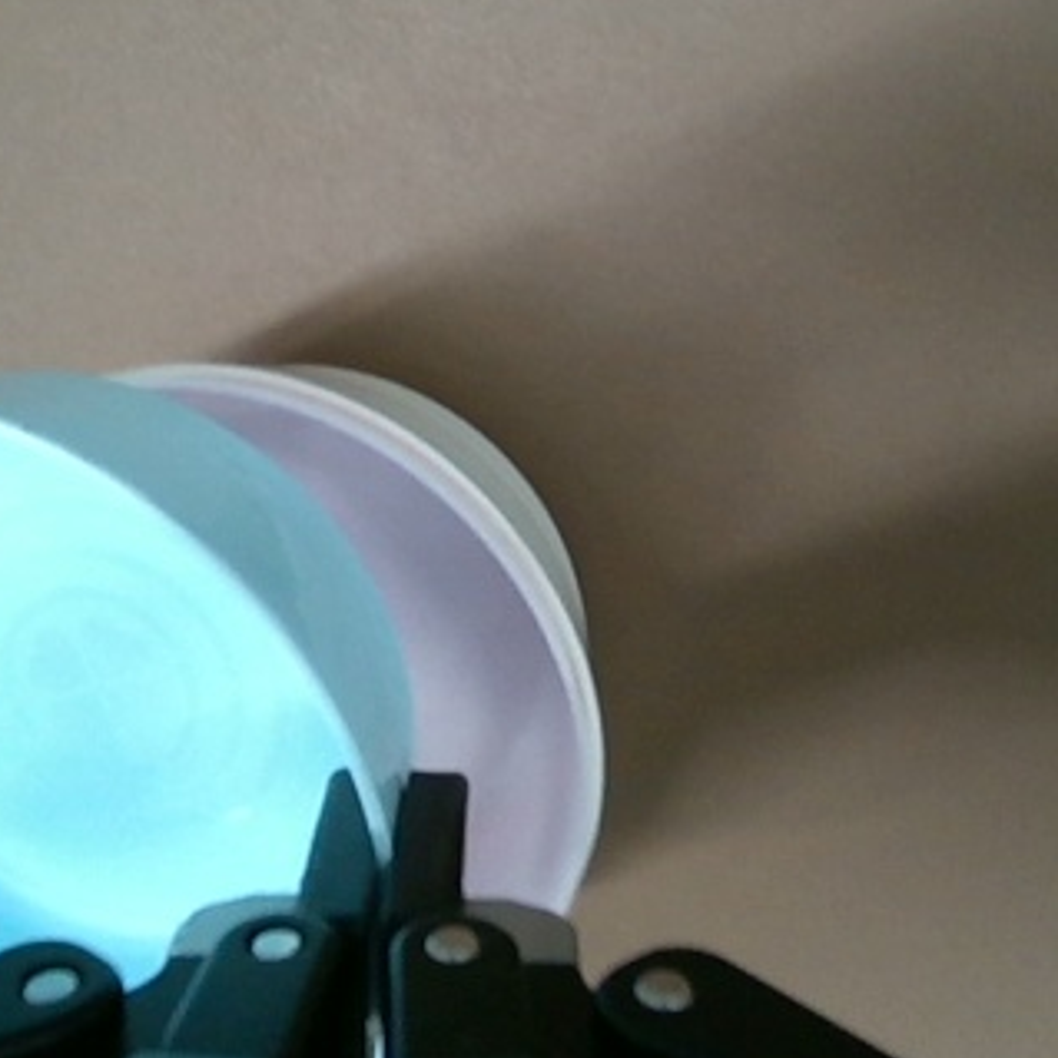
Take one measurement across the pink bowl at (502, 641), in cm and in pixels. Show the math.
Actual span ≈ 9.6 cm
Edge pixels: (292, 370), (596, 833)
Apparent span = sqrt((596 - 292)^2 + (833 - 370)^2) = 554 px
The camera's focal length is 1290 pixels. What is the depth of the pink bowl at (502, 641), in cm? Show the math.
Distance = focal length * actual span / apparent span = 1290 * 9.6 / 554 = 22.4 cm
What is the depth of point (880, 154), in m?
0.205
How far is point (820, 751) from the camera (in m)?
0.232
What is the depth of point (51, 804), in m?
0.195
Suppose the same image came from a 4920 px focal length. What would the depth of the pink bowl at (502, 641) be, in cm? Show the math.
Distance = focal length * actual span / apparent span = 4920 * 9.6 / 554 = 85.3 cm
